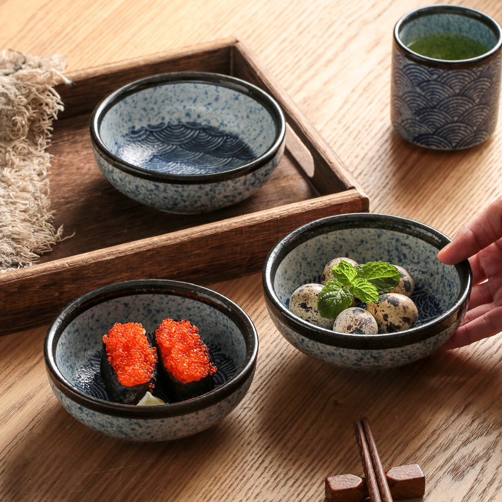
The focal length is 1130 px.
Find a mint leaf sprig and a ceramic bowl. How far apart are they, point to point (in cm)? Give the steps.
Mint leaf sprig: pixel (356, 285), depth ~ 69.0 cm
Ceramic bowl: pixel (149, 312), depth ~ 71.0 cm
Difference in the image plane ~ 13.0 cm
Depth difference = 71.0 - 69.0 = 2.0 cm
Total distance = sqrt(difference in the image plane**2 + depth difference**2) = sqrt(13.0**2 + 2.0**2) = 13.2 cm
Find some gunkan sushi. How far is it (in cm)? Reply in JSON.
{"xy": [128, 363], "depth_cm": 65.7}
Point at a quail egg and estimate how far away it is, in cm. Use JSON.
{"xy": [393, 312], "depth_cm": 68.2}
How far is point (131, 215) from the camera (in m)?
0.829
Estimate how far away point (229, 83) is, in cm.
89.6
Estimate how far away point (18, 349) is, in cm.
73.3
